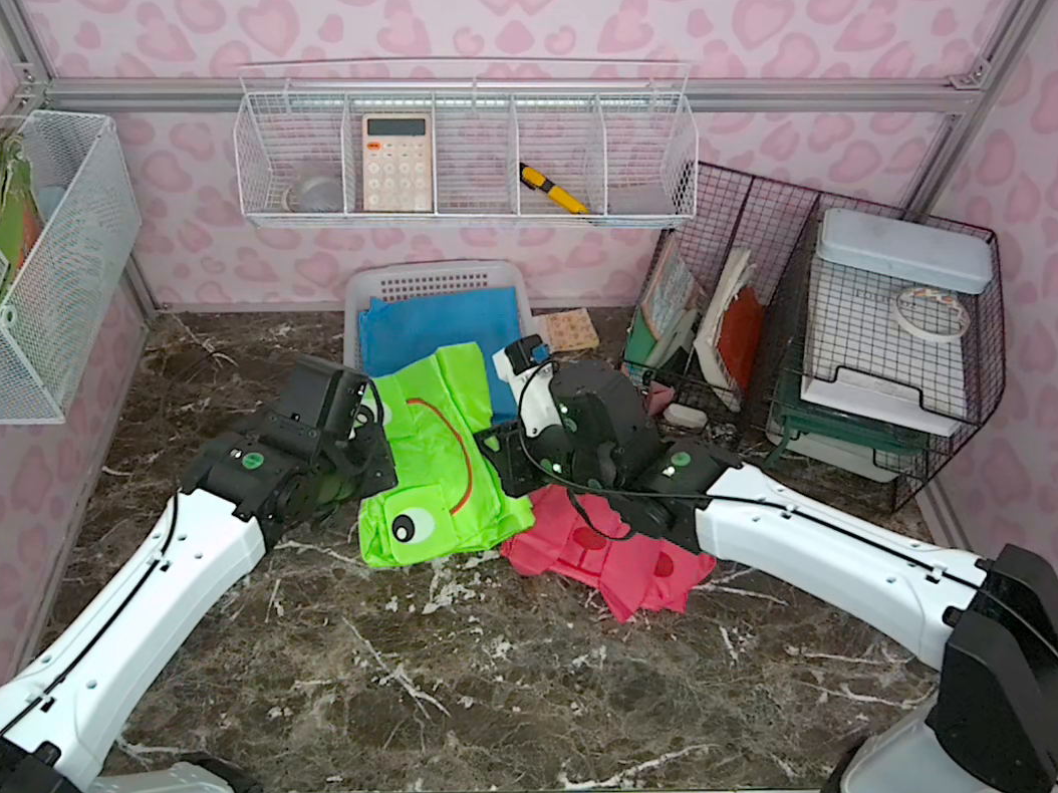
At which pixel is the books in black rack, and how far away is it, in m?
(730, 340), 1.076 m
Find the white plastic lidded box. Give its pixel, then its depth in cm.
(876, 335), 90.7 cm
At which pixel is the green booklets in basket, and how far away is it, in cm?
(13, 213), 74.3 cm
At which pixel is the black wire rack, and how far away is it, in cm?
(856, 346), 89.8 cm
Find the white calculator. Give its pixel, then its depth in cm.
(397, 170), 95.9 cm
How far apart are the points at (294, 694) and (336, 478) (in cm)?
36.7
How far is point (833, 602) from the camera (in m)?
0.52
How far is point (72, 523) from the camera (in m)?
1.04
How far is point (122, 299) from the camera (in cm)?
121.0
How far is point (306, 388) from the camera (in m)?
0.60
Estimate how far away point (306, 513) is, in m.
0.56
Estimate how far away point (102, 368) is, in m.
1.16
